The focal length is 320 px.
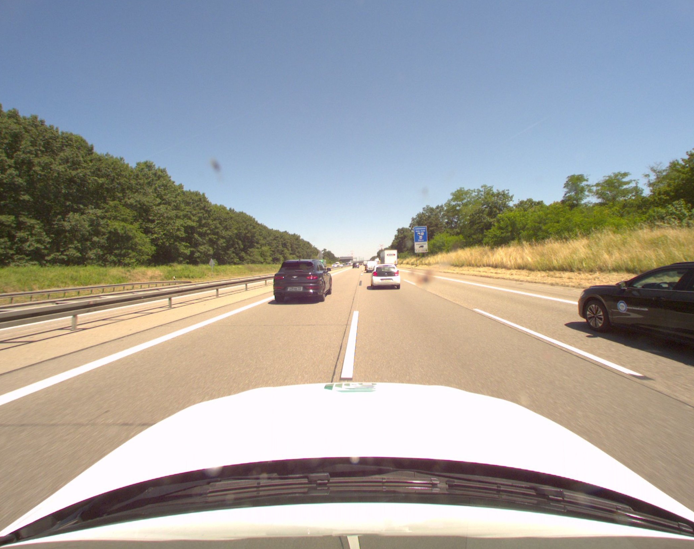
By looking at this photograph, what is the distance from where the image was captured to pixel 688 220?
17656mm

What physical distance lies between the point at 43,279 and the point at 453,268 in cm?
4448

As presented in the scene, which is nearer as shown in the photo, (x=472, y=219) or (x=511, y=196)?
(x=511, y=196)

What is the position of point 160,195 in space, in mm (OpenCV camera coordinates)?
(-36338, -15314, 62396)

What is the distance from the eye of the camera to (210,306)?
12066mm

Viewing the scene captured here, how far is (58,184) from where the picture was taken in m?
39.1

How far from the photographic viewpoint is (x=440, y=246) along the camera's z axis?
6800 cm

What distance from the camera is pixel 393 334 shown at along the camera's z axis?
22.1 ft

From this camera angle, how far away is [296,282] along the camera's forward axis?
34.0ft

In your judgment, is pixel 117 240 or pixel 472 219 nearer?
pixel 117 240

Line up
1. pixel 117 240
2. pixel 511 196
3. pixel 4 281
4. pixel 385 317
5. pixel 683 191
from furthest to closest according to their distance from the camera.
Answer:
pixel 511 196 → pixel 117 240 → pixel 4 281 → pixel 683 191 → pixel 385 317

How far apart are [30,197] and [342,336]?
4797 cm

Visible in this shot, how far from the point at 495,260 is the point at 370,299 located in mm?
24226

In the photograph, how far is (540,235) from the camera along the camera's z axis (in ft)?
120

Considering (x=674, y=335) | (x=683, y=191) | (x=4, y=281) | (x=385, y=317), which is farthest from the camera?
(x=4, y=281)

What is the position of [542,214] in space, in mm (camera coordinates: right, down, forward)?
(18329, -5607, 30015)

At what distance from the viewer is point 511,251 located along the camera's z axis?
103ft

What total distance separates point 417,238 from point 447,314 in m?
68.0

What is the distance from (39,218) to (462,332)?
5959cm

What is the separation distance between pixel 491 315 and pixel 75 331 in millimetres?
10530

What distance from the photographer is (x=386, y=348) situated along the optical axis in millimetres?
5680

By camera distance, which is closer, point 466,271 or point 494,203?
point 466,271

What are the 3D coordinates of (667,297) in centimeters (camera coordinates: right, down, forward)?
(511, 36, 519)
